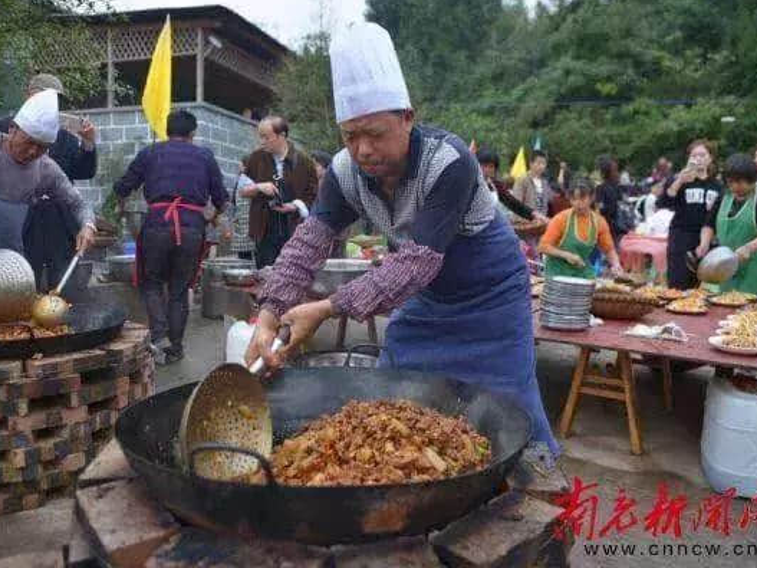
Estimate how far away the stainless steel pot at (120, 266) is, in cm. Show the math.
Opposite edges: (106, 265), (135, 265)
Actual span ~ 29.8 cm
Span in pixels = 135 - 106 = 29 px
Focal length ~ 630 px
Depth = focal length * actual span / span in pixels = 630 * 29.8 / 29 = 647.4 cm
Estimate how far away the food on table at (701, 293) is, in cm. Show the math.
Opposite edges: (686, 292), (713, 294)
Actual span ~ 23.9 cm
Span in pixels = sqrt((713 - 686)**2 + (294 - 292)**2) = 27 px
Depth = focal length * actual span / span in pixels = 630 * 23.9 / 27 = 557.7 cm
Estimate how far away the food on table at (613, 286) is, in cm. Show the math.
Opposite edges: (595, 285), (632, 288)
Actual span ~ 27.7 cm
Span in pixels = sqrt((632 - 595)**2 + (288 - 285)**2) = 37 px
Depth = focal length * actual span / span in pixels = 630 * 27.7 / 37 = 471.6 cm
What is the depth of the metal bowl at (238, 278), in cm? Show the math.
Opposite edges: (222, 277), (258, 277)
Actual span ~ 29.5 cm
Span in pixels = 258 - 222 = 36 px
Depth = focal length * actual span / span in pixels = 630 * 29.5 / 36 = 516.2 cm
